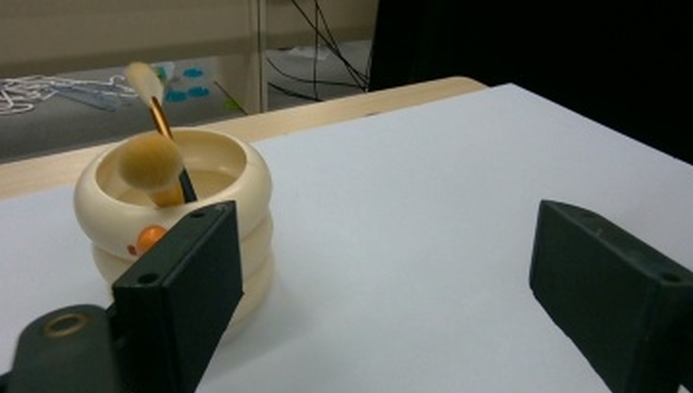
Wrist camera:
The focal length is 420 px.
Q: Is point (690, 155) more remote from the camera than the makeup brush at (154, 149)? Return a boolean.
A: true
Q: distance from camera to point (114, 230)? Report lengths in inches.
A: 7.8 in
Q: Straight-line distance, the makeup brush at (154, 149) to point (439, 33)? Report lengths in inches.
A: 54.9 in
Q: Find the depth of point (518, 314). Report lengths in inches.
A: 11.4 in
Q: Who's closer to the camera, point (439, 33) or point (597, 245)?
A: point (597, 245)
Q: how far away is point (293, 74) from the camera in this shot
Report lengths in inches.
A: 88.9 in
